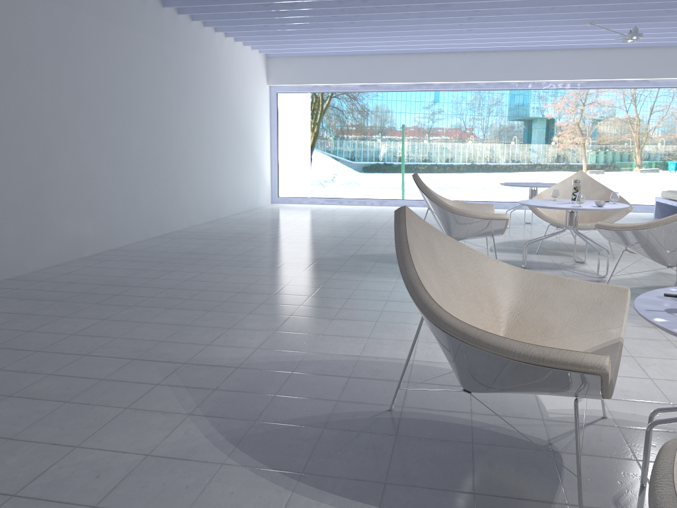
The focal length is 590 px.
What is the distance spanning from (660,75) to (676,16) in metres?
1.88

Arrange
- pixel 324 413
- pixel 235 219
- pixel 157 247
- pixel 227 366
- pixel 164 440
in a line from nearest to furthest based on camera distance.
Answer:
pixel 164 440, pixel 324 413, pixel 227 366, pixel 157 247, pixel 235 219

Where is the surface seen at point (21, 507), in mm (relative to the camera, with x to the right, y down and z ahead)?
(-850, 678, 1573)

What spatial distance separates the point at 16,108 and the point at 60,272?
4.12ft

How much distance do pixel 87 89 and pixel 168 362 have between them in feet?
11.4

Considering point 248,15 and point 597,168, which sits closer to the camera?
point 248,15

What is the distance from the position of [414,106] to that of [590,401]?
952 cm

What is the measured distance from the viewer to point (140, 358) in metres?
2.68

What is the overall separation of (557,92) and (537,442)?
993cm

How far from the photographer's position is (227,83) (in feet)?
26.8

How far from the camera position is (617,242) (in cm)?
399

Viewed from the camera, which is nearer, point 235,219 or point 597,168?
point 235,219

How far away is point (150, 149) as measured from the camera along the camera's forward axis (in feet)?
20.5

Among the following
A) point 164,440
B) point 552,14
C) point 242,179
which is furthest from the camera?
point 242,179

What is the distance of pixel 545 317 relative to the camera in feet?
6.97

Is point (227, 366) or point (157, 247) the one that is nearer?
point (227, 366)

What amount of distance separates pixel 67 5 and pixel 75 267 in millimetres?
2170

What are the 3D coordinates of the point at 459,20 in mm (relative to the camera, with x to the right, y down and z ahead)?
(1459, -2826, 7089)

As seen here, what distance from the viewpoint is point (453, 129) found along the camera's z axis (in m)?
11.1

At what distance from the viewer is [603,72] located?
8.79m

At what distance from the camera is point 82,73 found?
16.7ft

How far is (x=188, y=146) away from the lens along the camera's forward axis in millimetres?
7090

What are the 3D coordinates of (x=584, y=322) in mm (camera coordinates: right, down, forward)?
(861, 240, 2056)
